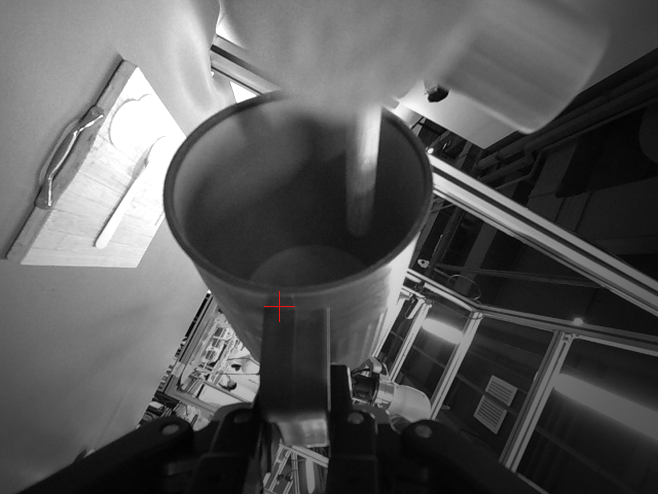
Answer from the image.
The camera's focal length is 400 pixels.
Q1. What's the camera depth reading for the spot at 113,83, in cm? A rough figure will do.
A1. 42 cm

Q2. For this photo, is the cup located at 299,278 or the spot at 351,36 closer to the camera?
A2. the spot at 351,36

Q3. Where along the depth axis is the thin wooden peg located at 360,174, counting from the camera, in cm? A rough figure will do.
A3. 14 cm

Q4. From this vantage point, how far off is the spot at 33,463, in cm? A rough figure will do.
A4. 75 cm

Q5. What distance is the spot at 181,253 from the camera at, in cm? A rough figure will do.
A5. 102 cm

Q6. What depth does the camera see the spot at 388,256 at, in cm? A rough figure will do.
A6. 10 cm

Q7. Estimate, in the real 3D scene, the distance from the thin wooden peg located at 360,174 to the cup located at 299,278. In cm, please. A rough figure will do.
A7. 6 cm

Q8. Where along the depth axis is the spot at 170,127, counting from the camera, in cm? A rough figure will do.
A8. 57 cm

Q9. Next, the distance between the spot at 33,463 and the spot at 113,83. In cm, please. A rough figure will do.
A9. 74 cm

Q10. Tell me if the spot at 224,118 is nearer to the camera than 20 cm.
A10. yes

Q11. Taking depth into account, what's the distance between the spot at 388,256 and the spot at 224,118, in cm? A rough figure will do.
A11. 7 cm

